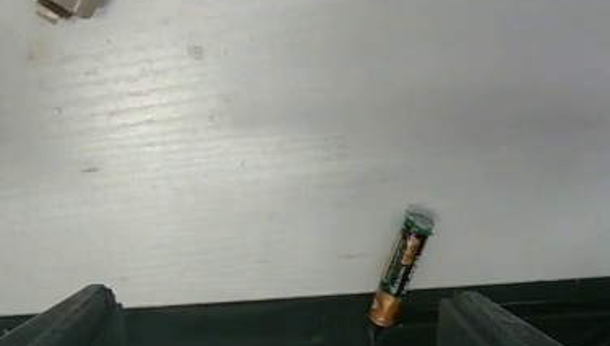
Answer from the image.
1. Is pixel x=511, y=327 nearer the camera than pixel x=333, y=210 is? Return a boolean.
true
2. Is the camera more than 10cm away from pixel x=226, y=190? Return a boolean.
true
3. Has pixel x=72, y=135 got more than 30cm of space between it and the camera? Return a boolean.
false
